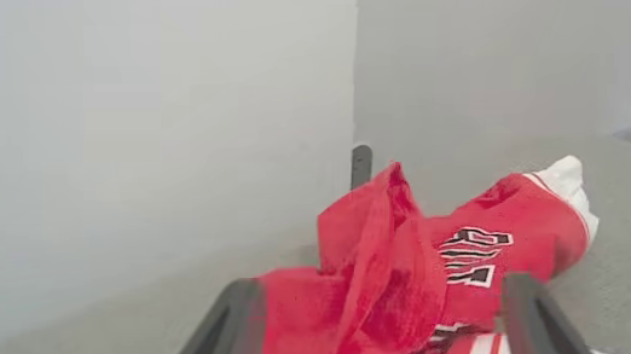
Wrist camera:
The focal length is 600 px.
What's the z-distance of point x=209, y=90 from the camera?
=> Point x=209, y=90 sits about 20.9 inches away.
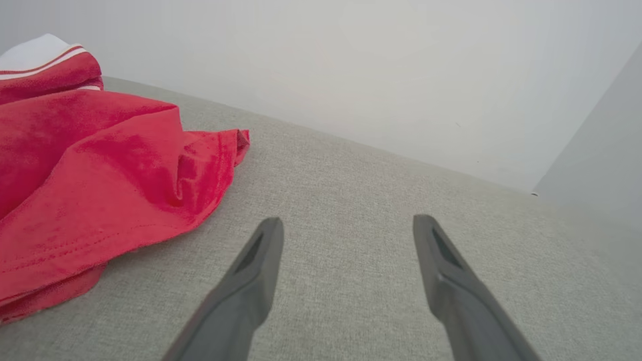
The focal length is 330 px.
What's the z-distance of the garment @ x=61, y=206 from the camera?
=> The garment @ x=61, y=206 sits about 7.7 inches away.
